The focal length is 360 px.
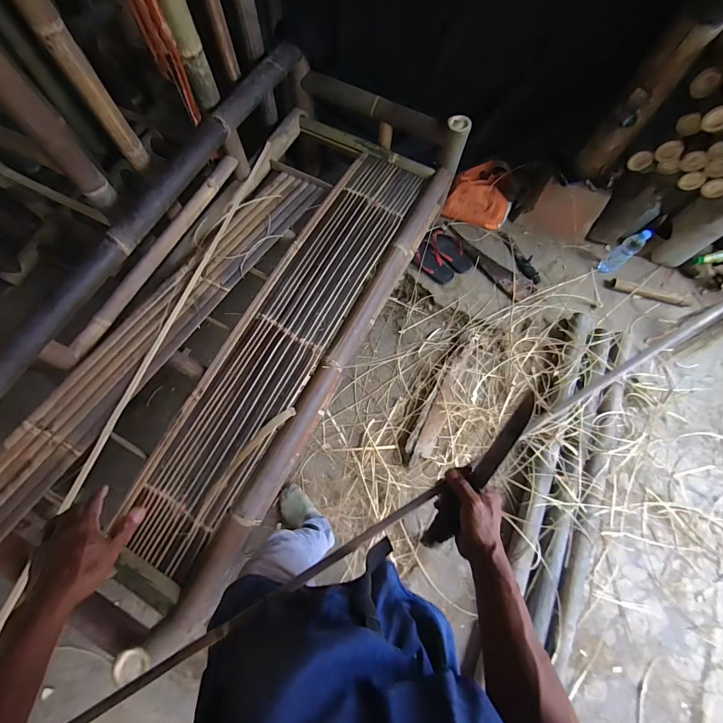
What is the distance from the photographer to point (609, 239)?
4.671 feet

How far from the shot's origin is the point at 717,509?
3.854ft

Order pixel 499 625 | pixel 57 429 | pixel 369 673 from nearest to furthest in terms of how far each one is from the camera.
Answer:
pixel 369 673 < pixel 499 625 < pixel 57 429

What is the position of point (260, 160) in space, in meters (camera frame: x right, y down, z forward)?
(-0.346, -0.682, 1.198)

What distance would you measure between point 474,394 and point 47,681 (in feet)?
5.18

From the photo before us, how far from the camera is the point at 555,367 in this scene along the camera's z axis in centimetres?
130.1

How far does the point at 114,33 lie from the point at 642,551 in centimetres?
244.1

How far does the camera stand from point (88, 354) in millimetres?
970

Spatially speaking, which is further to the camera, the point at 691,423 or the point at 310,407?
the point at 691,423

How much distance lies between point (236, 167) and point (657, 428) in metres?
1.64

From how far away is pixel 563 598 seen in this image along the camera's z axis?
3.408 feet

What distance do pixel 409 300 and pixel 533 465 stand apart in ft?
2.46

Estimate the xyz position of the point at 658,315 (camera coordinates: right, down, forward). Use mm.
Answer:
(1129, -175, 1380)

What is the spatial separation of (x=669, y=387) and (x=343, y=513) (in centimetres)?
124.9

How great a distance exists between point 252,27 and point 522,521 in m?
1.66

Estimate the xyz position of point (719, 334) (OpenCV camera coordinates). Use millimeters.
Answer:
(1285, -97, 1304)

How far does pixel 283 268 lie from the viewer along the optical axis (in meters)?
1.12

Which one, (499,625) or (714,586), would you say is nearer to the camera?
(499,625)

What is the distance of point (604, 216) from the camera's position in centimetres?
138.2

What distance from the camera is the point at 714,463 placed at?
1.23 m

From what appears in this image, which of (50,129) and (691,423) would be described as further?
(691,423)

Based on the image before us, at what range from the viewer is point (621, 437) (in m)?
1.21

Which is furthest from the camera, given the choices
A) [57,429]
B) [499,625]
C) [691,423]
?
[691,423]
